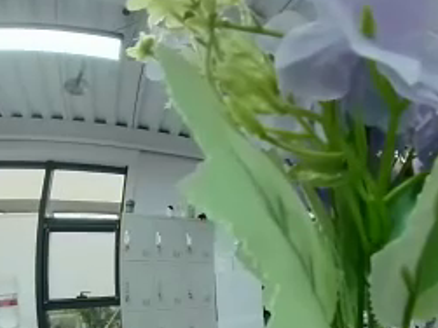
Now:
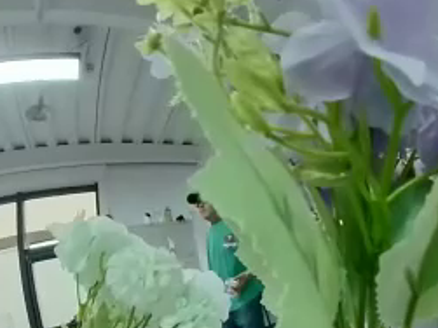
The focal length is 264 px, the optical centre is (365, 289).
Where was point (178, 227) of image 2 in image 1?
[199, 225]
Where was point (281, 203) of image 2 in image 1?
moved
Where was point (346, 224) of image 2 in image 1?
moved
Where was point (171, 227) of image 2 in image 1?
[192, 224]
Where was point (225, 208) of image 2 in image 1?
moved
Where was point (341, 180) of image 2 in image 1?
moved
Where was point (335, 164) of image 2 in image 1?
moved
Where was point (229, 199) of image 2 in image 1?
moved
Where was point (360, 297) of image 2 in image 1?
moved
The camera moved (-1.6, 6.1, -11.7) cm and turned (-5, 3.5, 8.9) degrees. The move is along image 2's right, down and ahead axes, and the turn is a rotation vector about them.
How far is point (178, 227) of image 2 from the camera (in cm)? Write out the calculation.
In image 1: (199, 225)
Lens distortion: too large to triangulate
Depth: about 236.1 cm
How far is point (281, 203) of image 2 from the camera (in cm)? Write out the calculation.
In image 1: it moved, so can't triangulate
Depth: about 9.2 cm
